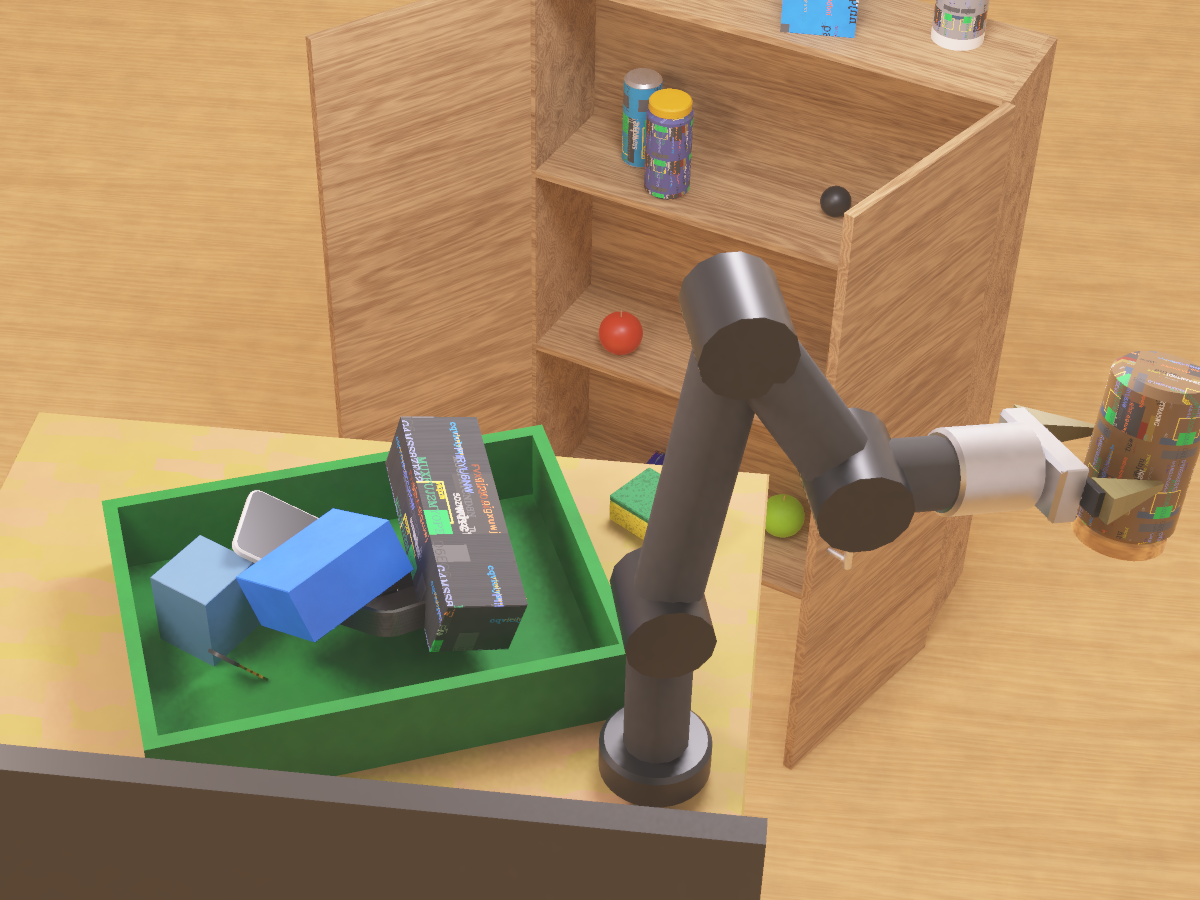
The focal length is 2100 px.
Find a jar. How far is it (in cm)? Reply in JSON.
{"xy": [1144, 448], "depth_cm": 152.7}
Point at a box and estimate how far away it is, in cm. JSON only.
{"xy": [324, 574], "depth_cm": 168.9}
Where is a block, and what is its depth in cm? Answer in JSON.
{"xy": [203, 600], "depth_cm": 174.6}
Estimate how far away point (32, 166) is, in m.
4.043
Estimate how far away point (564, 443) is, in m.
3.361
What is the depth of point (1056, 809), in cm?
287.0
